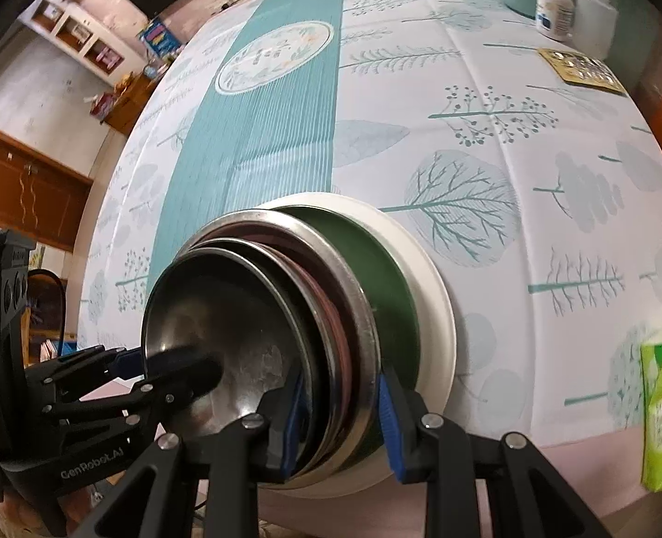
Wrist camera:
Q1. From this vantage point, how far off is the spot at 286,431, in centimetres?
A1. 7.3 cm

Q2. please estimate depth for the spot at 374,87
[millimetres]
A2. 251 mm

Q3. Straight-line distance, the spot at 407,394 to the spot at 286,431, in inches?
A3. 1.9 in

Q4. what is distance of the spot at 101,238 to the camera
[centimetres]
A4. 38.1 cm

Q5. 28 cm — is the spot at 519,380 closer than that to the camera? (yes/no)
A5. yes

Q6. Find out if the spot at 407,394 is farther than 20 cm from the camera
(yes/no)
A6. no

